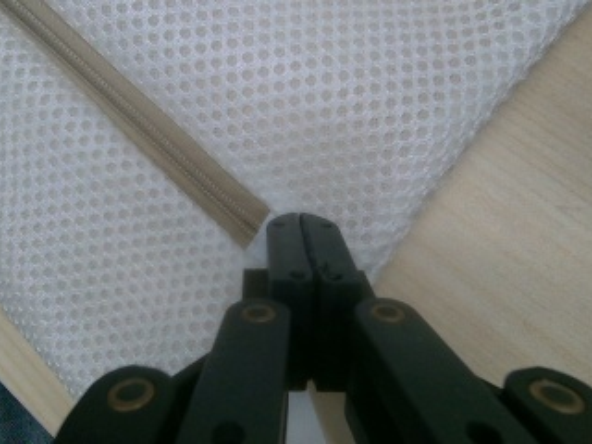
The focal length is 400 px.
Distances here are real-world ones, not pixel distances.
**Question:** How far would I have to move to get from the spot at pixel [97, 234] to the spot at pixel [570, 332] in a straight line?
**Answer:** about 12.9 centimeters

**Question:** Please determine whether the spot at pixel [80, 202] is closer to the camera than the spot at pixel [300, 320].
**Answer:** no

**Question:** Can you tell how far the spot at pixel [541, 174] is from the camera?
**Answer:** about 11.1 centimeters

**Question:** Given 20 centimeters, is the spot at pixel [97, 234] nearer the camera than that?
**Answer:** yes

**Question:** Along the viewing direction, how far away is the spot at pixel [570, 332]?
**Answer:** about 10.8 centimeters

